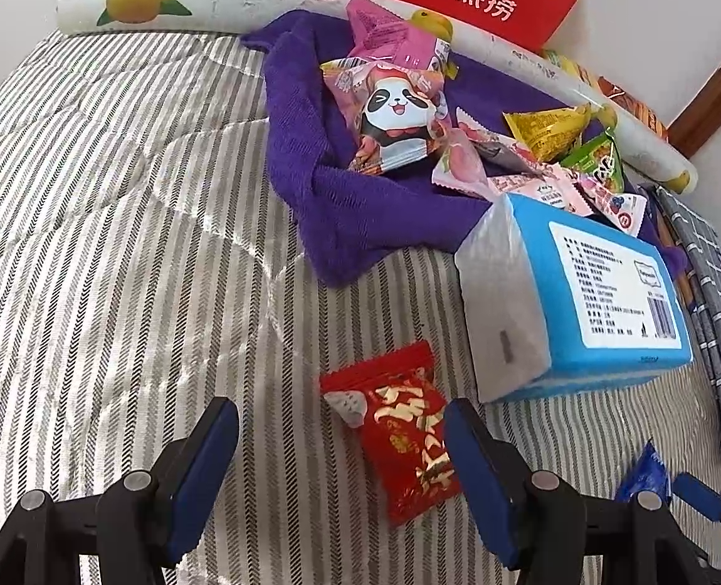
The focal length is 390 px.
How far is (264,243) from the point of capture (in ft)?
0.595

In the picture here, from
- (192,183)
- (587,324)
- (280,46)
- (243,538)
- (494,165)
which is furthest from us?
(494,165)

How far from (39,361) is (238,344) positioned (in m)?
0.091

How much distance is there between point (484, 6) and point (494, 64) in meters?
0.072

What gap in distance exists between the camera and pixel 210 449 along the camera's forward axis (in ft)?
0.286

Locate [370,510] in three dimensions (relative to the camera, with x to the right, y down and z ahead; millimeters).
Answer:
(5, 87, 137)

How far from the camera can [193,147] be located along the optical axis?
0.197m

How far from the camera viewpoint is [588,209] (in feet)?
0.796

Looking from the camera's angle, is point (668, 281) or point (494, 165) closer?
point (668, 281)

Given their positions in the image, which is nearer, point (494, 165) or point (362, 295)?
point (362, 295)

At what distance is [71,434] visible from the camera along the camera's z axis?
111 millimetres

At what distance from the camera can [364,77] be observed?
0.667ft

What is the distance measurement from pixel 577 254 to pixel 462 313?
0.069 metres

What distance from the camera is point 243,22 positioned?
25.0 cm

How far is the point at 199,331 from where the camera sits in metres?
0.151

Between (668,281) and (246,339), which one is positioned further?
(668,281)

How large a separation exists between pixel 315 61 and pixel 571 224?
7.23 inches

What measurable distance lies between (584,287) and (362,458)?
0.407ft

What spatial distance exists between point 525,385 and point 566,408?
0.075 meters

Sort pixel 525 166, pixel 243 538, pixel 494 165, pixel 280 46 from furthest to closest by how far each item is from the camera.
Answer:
pixel 494 165, pixel 525 166, pixel 280 46, pixel 243 538

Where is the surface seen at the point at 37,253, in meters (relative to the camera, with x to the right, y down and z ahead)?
(-0.156, -0.020, 0.137)

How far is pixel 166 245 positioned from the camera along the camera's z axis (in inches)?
6.44

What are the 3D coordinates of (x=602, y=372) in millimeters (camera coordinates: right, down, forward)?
(116, 37, 154)
